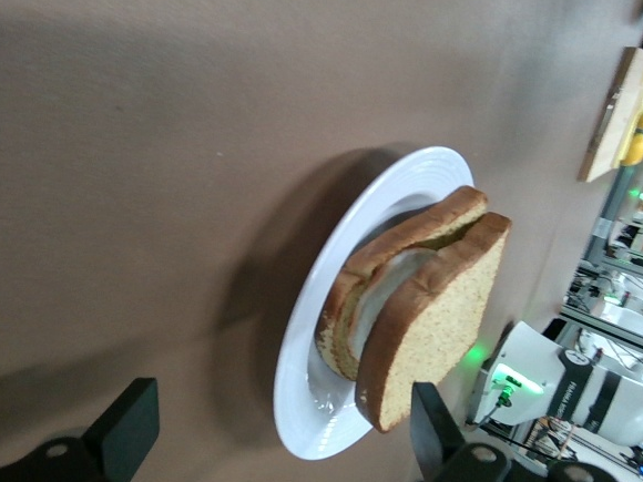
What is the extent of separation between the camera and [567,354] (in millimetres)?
753

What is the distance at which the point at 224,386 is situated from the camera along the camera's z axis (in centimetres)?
23.5

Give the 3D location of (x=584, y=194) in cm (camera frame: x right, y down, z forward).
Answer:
(57.5, -10.2, 94.5)

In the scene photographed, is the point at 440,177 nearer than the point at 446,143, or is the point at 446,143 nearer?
the point at 440,177

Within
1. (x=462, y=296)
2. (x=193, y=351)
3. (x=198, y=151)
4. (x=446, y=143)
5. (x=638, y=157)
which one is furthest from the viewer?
(x=638, y=157)

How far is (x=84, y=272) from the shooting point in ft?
0.50

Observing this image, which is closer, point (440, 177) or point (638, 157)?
point (440, 177)

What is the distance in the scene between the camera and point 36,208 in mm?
133

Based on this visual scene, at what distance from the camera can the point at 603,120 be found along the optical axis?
0.79 metres

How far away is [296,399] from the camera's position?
0.24 m

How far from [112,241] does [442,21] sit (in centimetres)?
23.9

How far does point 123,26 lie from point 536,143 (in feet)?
1.67

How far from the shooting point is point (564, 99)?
55.5 centimetres

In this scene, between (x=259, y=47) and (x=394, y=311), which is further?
(x=394, y=311)

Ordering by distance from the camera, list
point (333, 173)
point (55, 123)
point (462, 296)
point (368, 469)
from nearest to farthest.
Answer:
point (55, 123)
point (333, 173)
point (462, 296)
point (368, 469)

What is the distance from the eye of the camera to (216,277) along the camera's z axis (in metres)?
0.20

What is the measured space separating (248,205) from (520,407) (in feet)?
2.50

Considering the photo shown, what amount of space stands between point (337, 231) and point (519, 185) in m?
0.41

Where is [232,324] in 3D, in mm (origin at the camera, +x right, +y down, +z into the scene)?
(-46, 43, 222)

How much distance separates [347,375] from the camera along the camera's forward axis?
29.4 cm

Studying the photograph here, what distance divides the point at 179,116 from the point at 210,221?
4.7cm

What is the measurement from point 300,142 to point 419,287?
98 millimetres

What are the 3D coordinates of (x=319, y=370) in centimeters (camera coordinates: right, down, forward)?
(-0.1, 8.5, 28.0)
